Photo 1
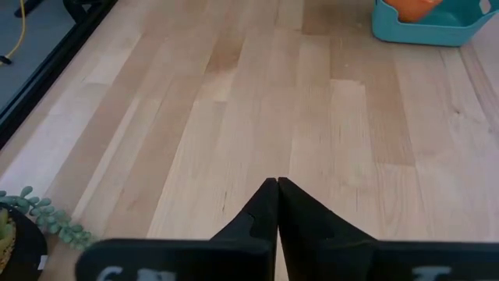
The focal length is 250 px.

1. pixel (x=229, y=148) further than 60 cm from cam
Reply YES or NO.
NO
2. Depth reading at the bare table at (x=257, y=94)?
I'd estimate 36 cm.
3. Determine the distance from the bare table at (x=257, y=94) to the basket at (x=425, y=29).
I'd say 26 cm.
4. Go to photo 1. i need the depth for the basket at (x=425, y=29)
Looks like 36 cm.
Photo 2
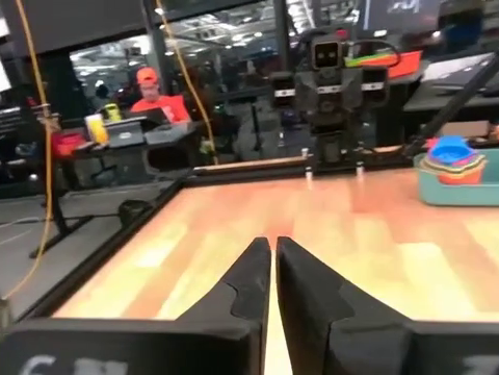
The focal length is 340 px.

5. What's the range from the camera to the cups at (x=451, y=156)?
It's 51 cm away.
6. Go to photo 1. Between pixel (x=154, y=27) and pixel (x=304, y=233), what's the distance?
About 50 cm, straight-line.
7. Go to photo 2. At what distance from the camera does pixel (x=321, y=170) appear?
The camera is 75 cm from pixel (x=321, y=170).
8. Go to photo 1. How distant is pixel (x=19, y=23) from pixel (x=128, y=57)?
It comes to 257 cm.
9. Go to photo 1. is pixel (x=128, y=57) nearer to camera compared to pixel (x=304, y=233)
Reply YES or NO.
NO
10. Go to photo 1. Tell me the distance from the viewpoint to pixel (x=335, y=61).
Approximately 38 cm.
